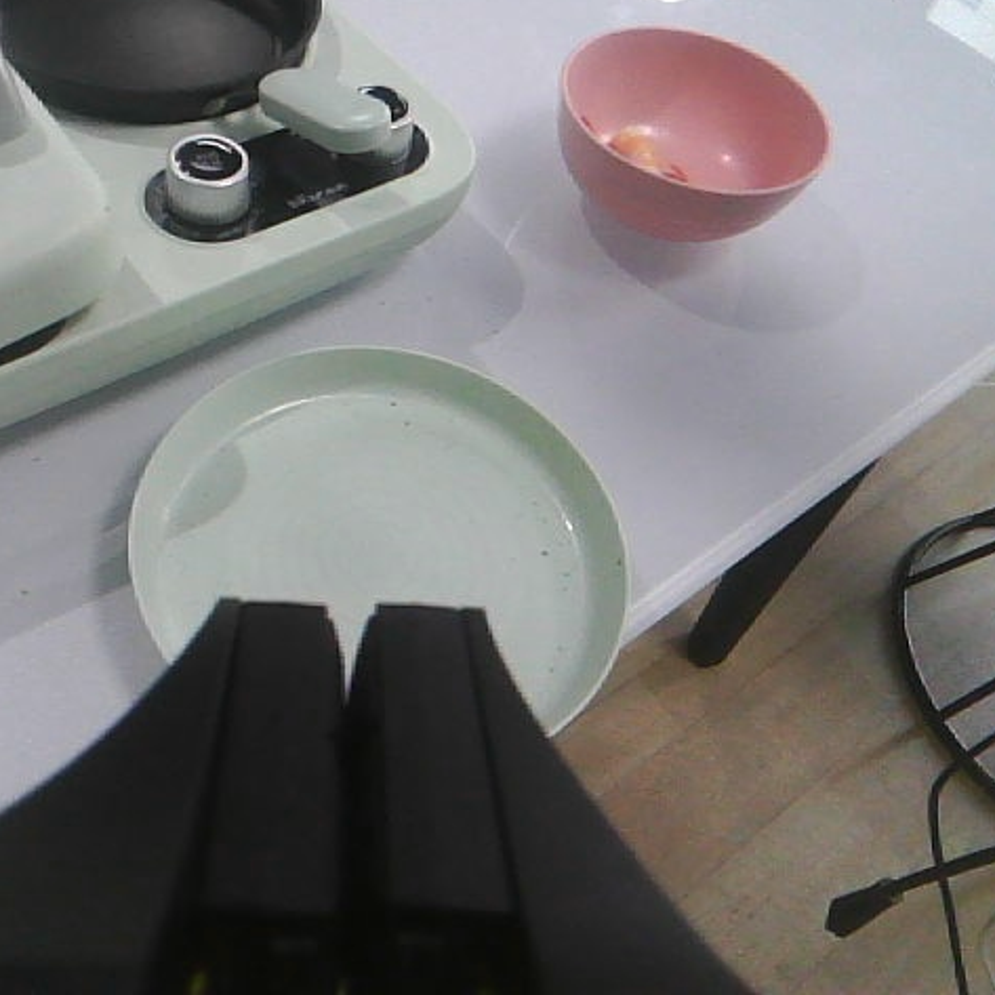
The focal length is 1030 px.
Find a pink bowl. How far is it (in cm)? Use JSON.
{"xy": [718, 133], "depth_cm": 55.7}
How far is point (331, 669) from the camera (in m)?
0.10
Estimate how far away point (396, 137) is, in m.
0.44
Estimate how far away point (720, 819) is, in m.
1.18
